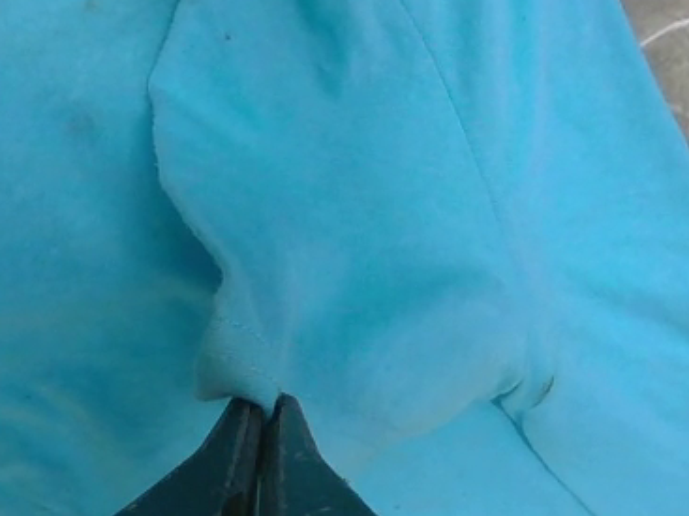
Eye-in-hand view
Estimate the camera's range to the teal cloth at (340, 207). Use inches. It's about 8.6 inches away.
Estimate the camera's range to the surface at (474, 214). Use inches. It's about 9.3 inches away.
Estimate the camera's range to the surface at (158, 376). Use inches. It's about 9.1 inches away.
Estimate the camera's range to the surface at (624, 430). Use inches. It's about 12.9 inches away.
